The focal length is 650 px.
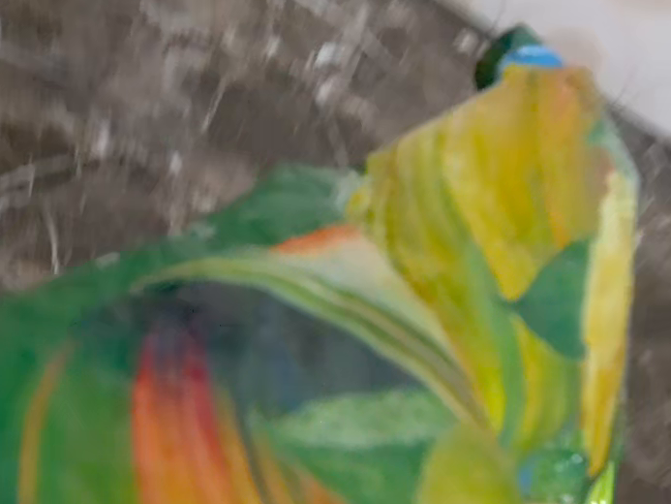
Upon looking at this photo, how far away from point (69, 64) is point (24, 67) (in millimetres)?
25

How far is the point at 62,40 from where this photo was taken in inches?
15.43

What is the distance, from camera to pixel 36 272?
1.099 ft

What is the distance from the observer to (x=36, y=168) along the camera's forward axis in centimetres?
35.7

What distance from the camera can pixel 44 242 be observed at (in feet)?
1.124

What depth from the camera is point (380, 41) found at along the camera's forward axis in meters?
0.473

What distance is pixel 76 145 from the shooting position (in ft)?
1.213

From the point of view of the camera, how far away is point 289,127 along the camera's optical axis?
1.389 ft

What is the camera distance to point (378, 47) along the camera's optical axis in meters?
0.471

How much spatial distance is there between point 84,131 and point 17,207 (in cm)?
5.8

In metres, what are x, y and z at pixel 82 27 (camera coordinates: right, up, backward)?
(-0.153, 0.122, -0.399)

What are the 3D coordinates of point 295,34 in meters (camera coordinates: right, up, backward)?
(-0.029, 0.129, -0.451)

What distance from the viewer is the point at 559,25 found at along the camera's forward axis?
526 mm

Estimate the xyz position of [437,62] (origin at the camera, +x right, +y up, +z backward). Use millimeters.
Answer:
(67, 118, -484)
